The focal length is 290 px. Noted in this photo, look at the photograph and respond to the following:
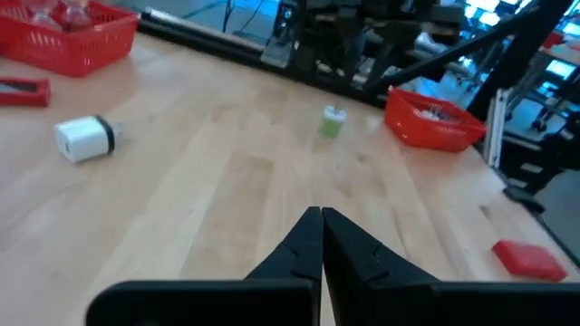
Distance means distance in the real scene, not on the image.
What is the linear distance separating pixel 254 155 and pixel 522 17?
19.93 inches

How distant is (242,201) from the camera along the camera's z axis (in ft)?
0.882

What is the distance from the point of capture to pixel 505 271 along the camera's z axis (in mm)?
297

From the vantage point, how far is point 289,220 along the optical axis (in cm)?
26.7

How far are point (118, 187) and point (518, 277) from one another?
0.389 metres

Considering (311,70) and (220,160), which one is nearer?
(220,160)

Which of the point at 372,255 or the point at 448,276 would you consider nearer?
the point at 372,255

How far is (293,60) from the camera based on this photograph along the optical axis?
55.6 centimetres

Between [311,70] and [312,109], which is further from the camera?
[311,70]

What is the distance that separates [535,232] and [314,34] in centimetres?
45.7

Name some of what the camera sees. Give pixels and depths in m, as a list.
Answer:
- white cylinder [86, 139]: 0.239 m

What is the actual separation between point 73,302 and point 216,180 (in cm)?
14.2

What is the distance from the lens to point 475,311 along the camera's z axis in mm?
36

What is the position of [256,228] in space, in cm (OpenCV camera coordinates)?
(-3.1, 5.3, 24.8)

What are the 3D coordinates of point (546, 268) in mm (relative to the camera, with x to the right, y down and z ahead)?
(260, 104, 296)

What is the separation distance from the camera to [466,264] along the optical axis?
0.288 m

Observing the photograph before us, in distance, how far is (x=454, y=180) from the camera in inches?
16.81

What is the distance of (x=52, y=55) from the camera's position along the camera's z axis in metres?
0.333
